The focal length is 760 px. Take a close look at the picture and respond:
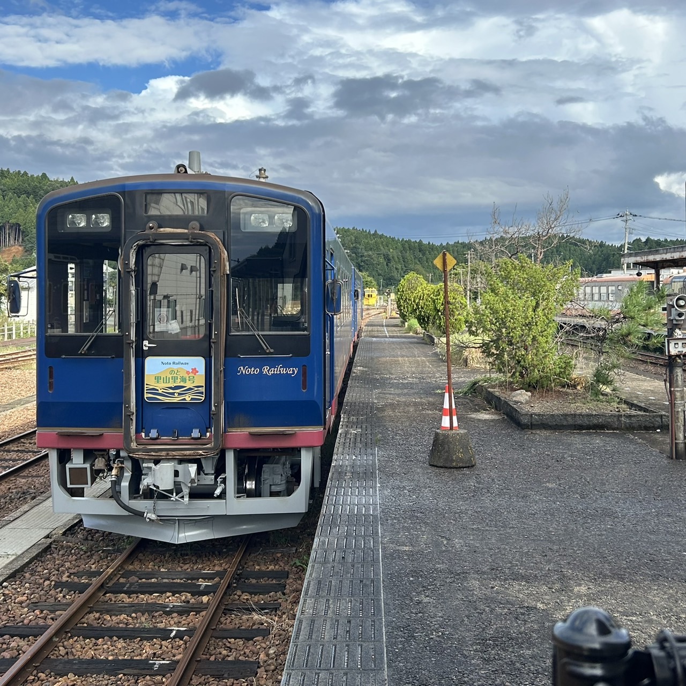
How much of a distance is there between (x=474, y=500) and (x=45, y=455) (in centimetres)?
658

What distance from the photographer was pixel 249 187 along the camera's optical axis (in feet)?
21.2

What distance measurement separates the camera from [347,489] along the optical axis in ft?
24.2

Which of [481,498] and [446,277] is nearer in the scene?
[481,498]

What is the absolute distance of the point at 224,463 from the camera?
668 centimetres

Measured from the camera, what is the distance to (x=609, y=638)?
1.64 metres

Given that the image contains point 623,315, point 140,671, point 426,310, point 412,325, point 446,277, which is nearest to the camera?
point 140,671

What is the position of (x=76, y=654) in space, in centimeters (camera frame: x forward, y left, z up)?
(507, 177, -207)

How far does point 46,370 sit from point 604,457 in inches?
242

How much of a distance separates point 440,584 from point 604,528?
1.90 meters

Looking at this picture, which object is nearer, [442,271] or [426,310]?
[442,271]

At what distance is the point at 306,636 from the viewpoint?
13.4ft

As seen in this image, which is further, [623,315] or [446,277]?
[623,315]

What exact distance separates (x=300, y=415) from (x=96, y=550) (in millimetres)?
2413

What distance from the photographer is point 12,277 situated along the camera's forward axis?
714cm

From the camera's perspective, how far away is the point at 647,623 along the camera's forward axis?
169 inches

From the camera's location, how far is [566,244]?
30.1 metres

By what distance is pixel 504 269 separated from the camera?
13.1m

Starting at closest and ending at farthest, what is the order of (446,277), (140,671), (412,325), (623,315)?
(140,671)
(446,277)
(623,315)
(412,325)

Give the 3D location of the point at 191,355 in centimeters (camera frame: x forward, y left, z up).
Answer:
(638, 127, -11)

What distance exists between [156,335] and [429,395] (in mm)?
8878

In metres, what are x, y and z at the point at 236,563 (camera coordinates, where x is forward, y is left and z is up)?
(6.65, 0.93, -1.92)

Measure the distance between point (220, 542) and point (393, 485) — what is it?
179cm
